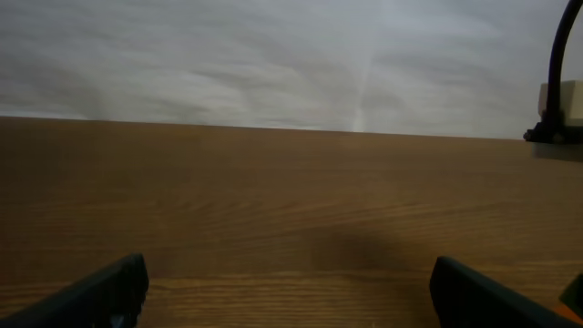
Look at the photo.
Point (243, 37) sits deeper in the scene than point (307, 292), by 25.6 cm.
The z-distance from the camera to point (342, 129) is 67.7 cm.
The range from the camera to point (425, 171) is 54.8 cm.
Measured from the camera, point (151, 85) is 57.5 cm away.
